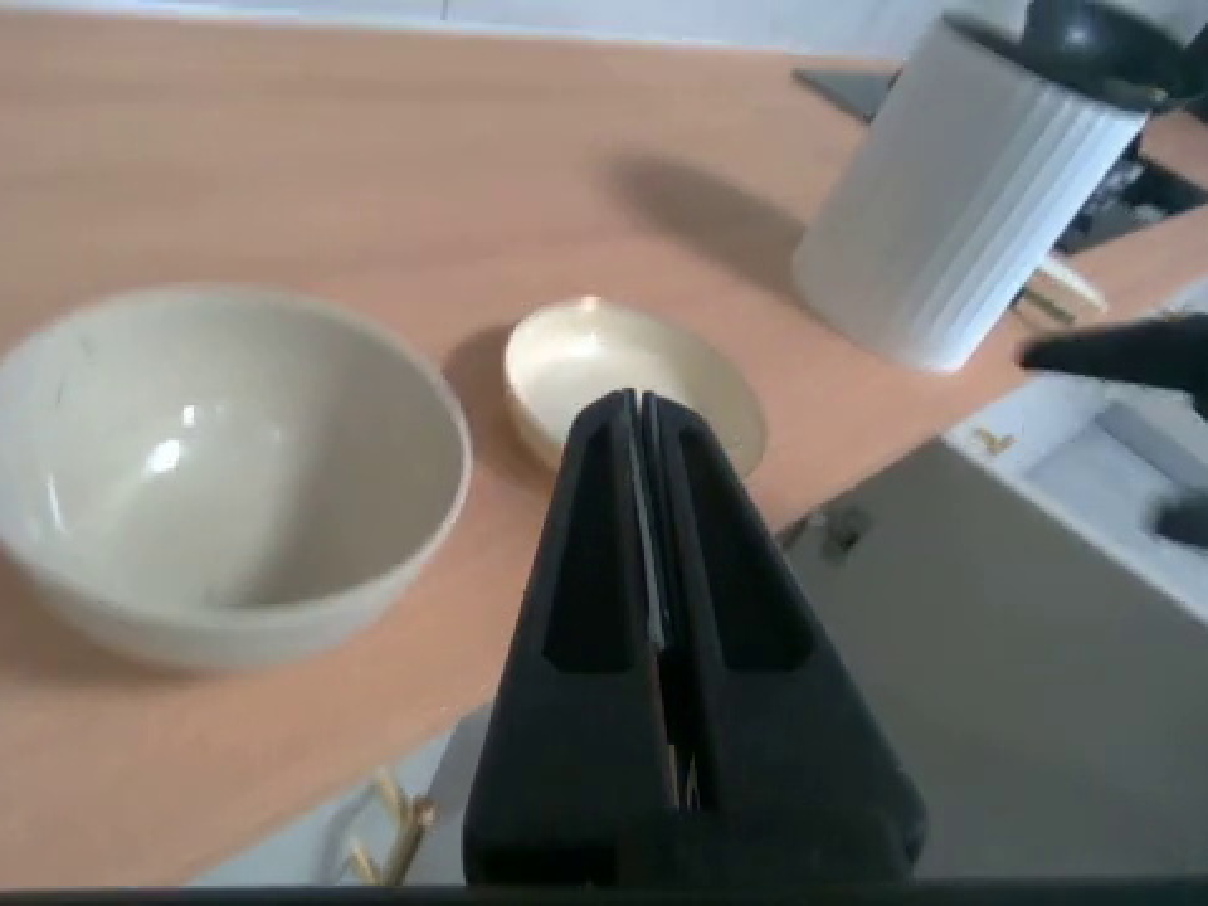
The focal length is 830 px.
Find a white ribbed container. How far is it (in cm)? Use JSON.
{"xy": [952, 187], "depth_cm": 49.4}
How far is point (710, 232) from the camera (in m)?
0.630
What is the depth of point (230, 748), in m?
0.266
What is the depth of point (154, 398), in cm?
29.9
